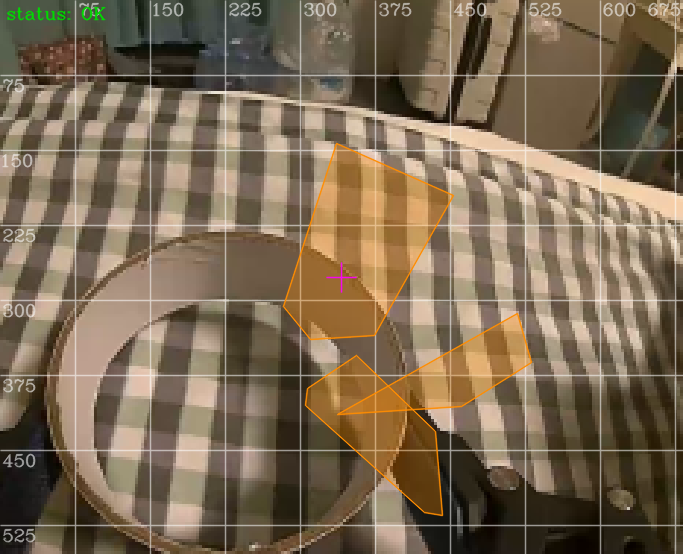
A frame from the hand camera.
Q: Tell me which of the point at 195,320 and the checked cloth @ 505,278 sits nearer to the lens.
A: the point at 195,320
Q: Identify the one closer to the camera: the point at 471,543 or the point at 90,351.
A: the point at 471,543
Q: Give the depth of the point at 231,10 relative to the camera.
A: 153.6 cm
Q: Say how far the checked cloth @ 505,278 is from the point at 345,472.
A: 9.6 cm
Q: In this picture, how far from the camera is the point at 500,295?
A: 16.5 cm
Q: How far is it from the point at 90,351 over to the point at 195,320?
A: 3.6 cm
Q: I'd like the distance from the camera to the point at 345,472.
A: 11.8 cm
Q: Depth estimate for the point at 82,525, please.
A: 9.3 cm
